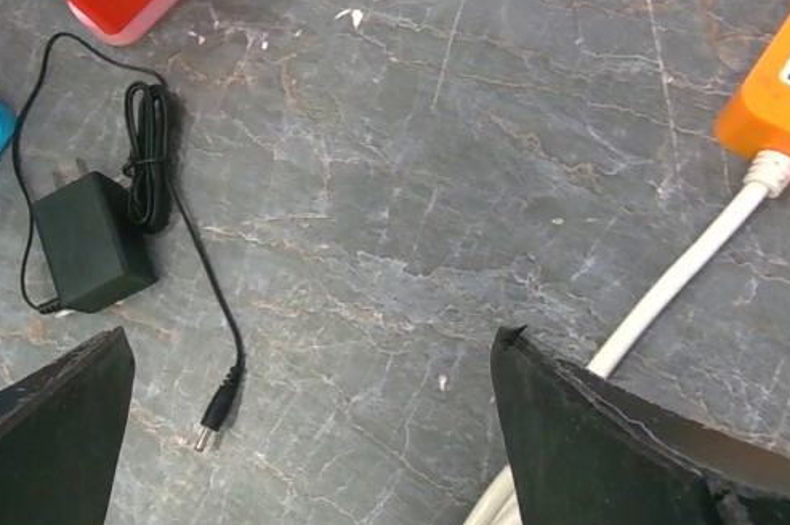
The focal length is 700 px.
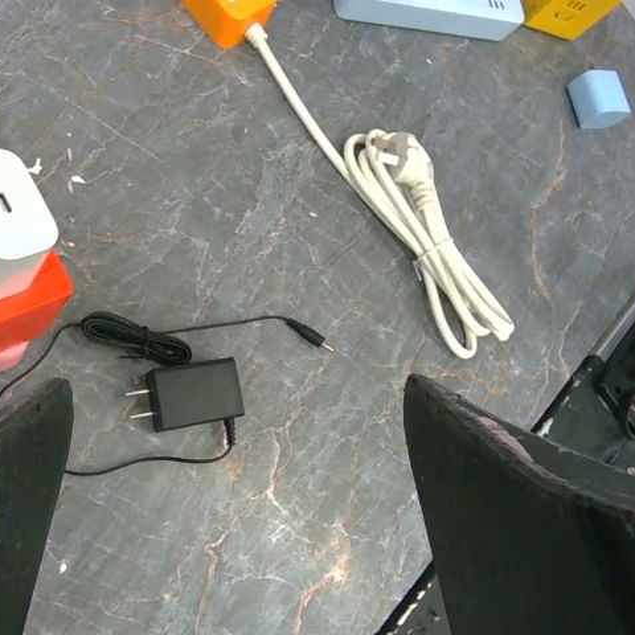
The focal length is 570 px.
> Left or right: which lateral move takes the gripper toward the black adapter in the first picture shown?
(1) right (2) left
2
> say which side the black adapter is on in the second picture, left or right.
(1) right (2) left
2
